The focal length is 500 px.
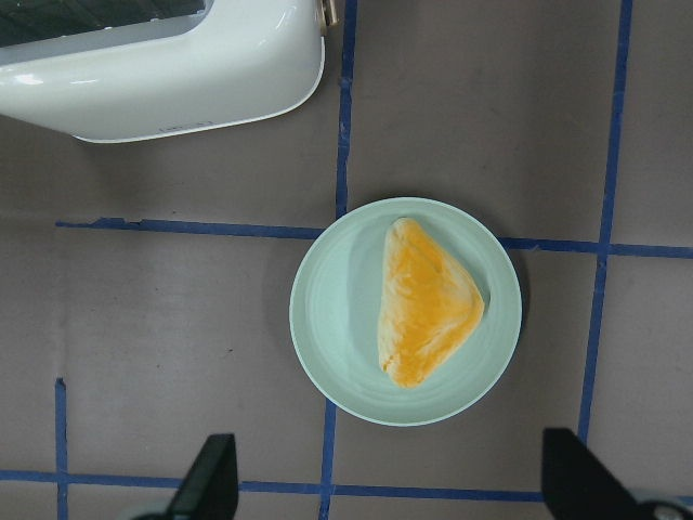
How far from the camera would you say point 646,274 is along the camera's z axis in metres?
0.46

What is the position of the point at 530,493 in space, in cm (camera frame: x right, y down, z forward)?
(17.2, 22.2, 47.7)

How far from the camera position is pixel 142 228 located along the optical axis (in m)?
0.45

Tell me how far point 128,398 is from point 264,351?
13.3 centimetres

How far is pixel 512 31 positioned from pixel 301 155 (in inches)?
8.27

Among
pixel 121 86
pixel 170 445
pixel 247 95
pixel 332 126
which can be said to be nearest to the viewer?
pixel 121 86

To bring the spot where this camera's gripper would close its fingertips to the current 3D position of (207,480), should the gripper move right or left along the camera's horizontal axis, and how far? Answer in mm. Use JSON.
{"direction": "left", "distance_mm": 45}

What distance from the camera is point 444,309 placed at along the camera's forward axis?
0.41m

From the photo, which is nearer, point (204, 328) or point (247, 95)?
point (247, 95)

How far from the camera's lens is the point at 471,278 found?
434mm

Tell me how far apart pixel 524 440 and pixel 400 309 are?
0.19 m

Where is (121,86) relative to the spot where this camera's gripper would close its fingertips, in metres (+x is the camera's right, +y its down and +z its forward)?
(-0.139, -0.155, 0.121)

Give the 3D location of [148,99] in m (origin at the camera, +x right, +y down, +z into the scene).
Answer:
(-0.123, -0.099, 0.309)

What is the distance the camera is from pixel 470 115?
43.9 centimetres

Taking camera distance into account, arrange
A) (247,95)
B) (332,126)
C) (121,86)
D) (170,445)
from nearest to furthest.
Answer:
(121,86) < (247,95) < (332,126) < (170,445)

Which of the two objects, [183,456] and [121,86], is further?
[183,456]

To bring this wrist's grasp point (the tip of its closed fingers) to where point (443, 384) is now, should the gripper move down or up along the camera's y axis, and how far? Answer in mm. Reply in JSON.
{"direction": "down", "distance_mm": 54}

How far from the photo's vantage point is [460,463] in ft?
1.55

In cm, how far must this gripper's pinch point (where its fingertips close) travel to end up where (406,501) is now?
36.1

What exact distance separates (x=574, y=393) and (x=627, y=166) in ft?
0.69

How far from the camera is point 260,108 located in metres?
0.40

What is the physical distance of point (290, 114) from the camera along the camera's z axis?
436 millimetres

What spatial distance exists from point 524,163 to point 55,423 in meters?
0.49

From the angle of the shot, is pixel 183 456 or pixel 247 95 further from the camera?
pixel 183 456

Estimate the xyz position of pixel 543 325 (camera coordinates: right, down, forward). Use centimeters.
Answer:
(17.7, 6.0, 46.0)

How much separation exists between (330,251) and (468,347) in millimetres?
149

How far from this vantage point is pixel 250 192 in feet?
1.46
